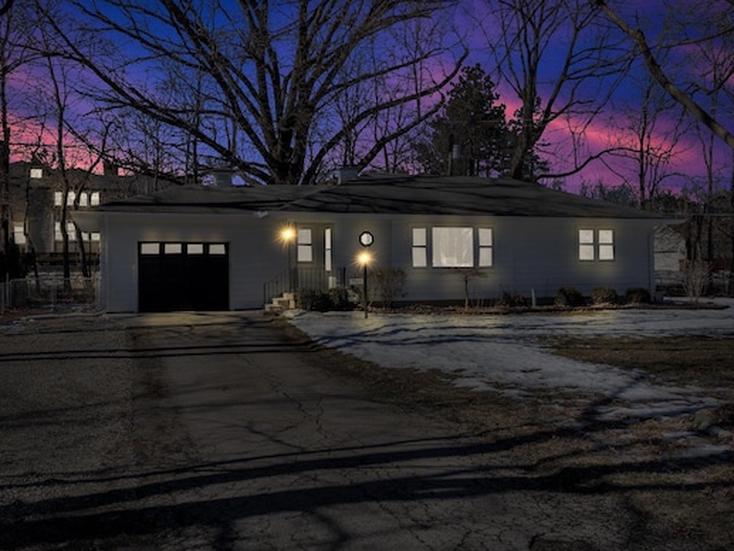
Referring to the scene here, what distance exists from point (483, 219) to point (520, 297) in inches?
120

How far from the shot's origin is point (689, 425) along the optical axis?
6.68 metres

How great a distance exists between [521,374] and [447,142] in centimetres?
3803

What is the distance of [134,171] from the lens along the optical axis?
3146 centimetres

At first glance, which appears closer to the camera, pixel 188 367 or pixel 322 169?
pixel 188 367

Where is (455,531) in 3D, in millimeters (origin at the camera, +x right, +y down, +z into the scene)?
(546, 1586, 4091)

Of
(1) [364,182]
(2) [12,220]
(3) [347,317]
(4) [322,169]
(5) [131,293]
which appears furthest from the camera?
(2) [12,220]

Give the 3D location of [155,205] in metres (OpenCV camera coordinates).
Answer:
(-6.92, -2.30, 22.07)

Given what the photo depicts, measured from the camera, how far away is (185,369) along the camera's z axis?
11061 mm

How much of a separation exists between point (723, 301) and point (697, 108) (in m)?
23.3

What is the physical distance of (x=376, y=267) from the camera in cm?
2269

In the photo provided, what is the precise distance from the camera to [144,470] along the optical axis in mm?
5462

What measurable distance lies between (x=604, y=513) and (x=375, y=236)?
18607mm

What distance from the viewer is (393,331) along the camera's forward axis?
611 inches

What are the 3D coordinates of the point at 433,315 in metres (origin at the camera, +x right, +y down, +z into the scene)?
(1.98, 1.20, 19.61)

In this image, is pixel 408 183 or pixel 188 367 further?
pixel 408 183

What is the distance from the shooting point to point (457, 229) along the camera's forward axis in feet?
78.0

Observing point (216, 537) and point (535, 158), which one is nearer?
point (216, 537)

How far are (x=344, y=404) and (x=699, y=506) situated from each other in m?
4.55

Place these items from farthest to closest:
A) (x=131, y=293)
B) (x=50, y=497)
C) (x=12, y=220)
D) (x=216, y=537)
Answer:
1. (x=12, y=220)
2. (x=131, y=293)
3. (x=50, y=497)
4. (x=216, y=537)

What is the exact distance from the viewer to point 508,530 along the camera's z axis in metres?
4.12

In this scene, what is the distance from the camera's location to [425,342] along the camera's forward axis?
1370 centimetres

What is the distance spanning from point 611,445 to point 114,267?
61.2 feet
